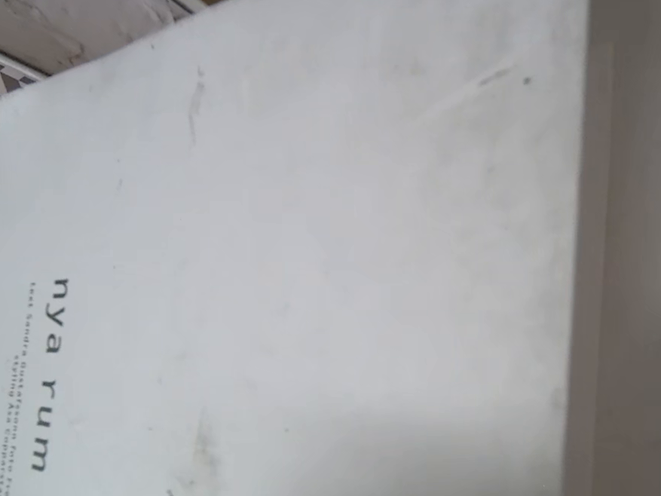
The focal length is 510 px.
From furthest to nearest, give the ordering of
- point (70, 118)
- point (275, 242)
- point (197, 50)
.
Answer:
point (70, 118) > point (197, 50) > point (275, 242)

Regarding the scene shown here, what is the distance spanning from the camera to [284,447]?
0.080 meters

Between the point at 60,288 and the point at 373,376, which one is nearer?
the point at 373,376

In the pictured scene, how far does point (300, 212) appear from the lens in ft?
0.288

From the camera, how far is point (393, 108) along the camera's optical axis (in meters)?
0.083

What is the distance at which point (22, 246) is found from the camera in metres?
0.135

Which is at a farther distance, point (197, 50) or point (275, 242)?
point (197, 50)

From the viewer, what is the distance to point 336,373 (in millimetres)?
78

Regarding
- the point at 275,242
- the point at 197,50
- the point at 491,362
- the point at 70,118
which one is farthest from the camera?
the point at 70,118

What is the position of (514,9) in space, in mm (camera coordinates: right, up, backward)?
(25, 30, -78)

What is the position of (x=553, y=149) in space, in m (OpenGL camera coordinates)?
(0.028, 0.011, -0.070)

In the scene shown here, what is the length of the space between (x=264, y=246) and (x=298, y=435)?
3.1 cm

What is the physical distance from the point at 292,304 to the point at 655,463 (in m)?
0.073

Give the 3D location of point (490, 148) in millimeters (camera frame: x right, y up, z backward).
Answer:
(22, 12, -74)

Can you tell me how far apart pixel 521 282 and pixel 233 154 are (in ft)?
0.186

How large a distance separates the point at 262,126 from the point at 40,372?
0.269 ft

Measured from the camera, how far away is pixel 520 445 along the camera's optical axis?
64mm

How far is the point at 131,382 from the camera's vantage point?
10.2 cm

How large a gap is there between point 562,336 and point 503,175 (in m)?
0.022

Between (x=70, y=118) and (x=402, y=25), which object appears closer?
(x=402, y=25)

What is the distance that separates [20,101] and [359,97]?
116 millimetres

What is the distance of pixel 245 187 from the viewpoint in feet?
0.314

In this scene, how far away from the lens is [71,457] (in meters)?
0.108
